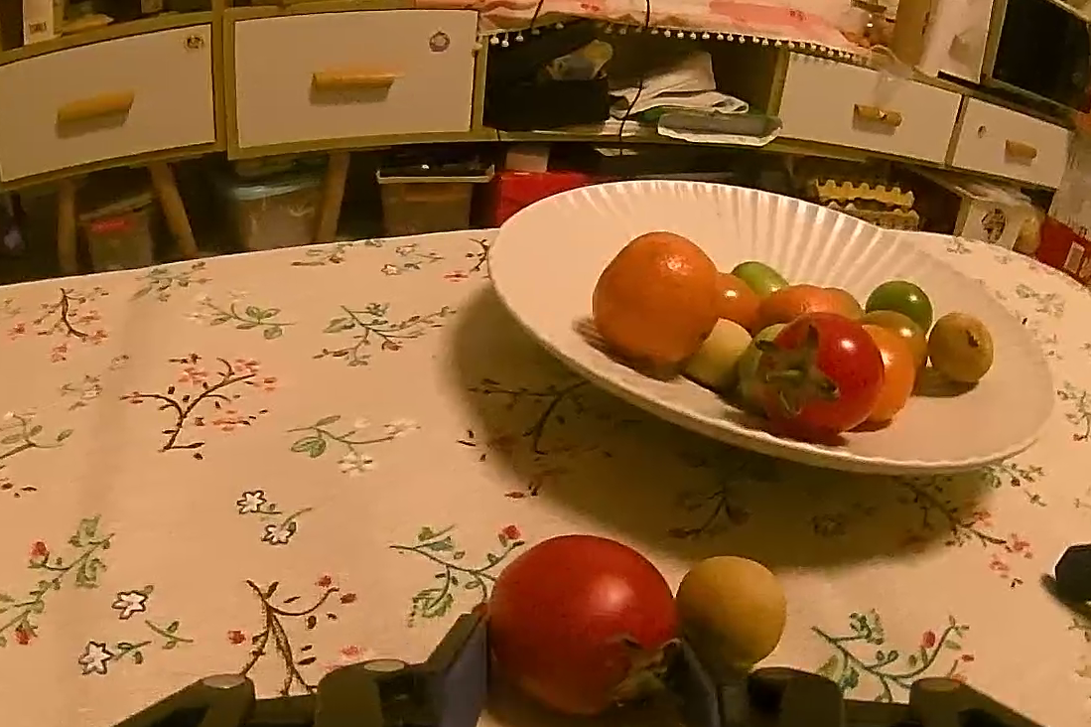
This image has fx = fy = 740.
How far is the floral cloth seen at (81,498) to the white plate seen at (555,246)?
Approx. 7.5 in

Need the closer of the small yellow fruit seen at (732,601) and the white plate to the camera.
The small yellow fruit

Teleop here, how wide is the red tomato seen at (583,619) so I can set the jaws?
Approx. 1.4 in

